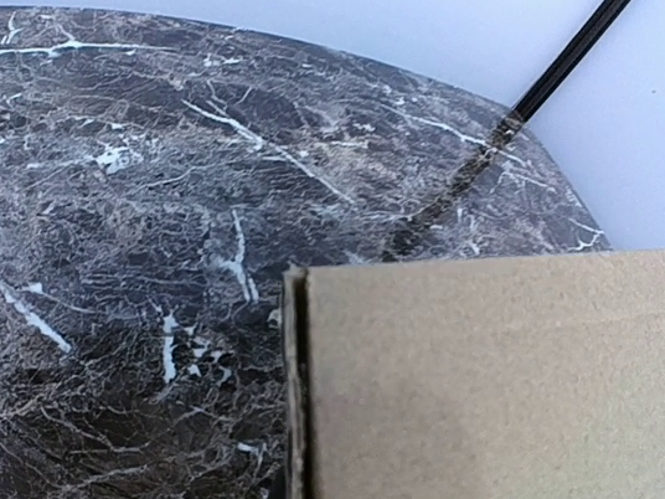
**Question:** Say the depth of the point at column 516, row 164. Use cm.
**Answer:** The point at column 516, row 164 sits about 58.1 centimetres away.

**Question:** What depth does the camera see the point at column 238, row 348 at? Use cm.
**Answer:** Looks like 22.9 centimetres.

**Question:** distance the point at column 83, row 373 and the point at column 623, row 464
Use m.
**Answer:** Best guess: 0.215 metres.

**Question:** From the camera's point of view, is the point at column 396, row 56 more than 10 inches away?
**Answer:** Yes.

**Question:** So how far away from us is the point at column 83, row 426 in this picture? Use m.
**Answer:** 0.165 metres from the camera.

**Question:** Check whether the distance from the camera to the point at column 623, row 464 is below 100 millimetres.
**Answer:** Yes.

